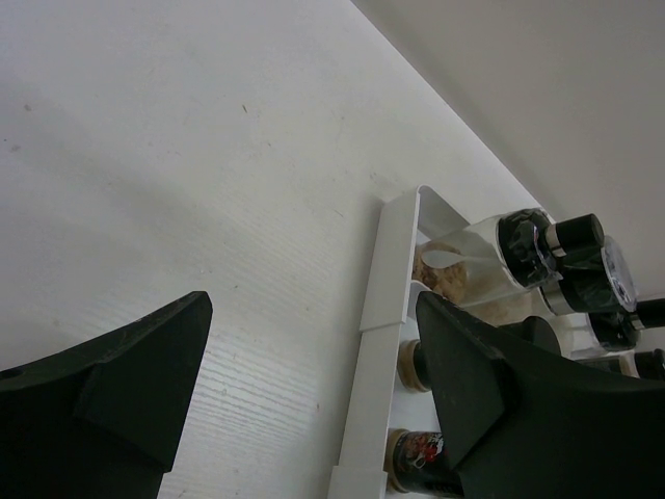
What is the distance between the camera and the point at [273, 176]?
about 29.3 centimeters
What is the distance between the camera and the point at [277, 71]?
about 33.1 centimeters
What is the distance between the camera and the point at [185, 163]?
about 24.9 centimeters
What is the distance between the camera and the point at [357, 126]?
about 37.9 centimeters
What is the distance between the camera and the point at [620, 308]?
about 30.6 centimeters
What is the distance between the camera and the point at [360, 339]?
about 29.8 centimeters
